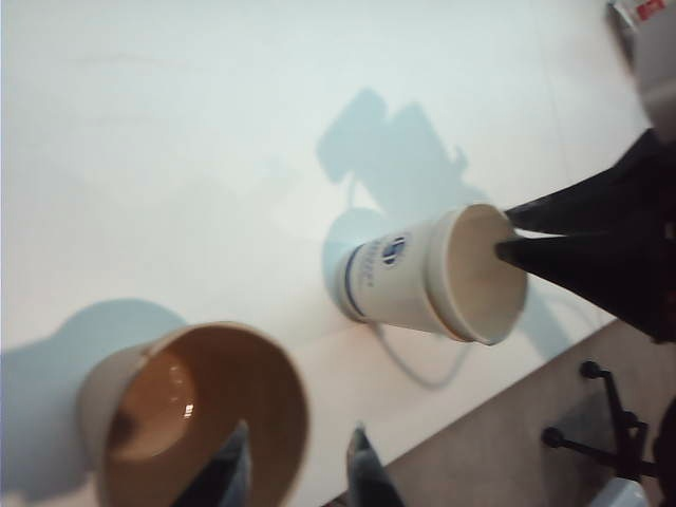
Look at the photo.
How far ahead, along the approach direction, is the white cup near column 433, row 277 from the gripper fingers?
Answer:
14.2 cm.
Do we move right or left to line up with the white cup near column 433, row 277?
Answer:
Right.
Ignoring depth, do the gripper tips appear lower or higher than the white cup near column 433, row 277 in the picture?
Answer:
Lower.
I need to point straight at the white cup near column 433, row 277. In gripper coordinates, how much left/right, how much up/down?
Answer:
5.2 cm right / 4.8 cm down.
